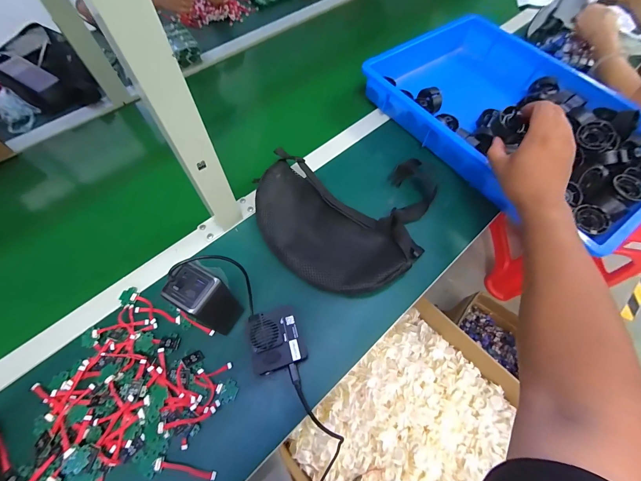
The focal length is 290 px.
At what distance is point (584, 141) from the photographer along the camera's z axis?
1.666 feet

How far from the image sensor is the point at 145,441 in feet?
1.155

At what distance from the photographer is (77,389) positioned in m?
0.370

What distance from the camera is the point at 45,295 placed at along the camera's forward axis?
1.094 meters

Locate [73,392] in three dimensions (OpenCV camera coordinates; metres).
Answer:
(-0.318, 0.195, 0.368)

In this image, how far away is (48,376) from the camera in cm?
38.6

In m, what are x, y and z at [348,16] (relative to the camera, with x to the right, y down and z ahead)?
(0.097, -0.774, 0.988)

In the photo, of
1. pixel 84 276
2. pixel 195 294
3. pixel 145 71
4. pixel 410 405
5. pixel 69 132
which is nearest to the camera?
pixel 145 71

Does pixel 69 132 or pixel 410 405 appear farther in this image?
pixel 410 405

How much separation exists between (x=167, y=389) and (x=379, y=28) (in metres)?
1.277

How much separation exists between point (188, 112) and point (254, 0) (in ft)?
2.570

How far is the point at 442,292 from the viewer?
1.227 meters

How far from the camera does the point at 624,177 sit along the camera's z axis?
49.4 centimetres

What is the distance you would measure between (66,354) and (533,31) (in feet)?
3.957

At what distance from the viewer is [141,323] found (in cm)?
41.9

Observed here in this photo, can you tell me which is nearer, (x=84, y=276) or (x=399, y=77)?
(x=399, y=77)

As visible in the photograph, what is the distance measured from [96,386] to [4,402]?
12.1 centimetres

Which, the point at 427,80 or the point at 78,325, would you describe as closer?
the point at 78,325

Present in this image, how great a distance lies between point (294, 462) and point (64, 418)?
0.525 metres

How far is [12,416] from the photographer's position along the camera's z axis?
1.204 ft

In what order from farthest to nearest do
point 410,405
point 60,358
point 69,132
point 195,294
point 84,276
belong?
point 84,276
point 410,405
point 69,132
point 60,358
point 195,294

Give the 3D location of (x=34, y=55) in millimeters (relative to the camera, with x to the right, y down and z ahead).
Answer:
(-667, -431, 667)

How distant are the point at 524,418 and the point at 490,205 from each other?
0.363 metres
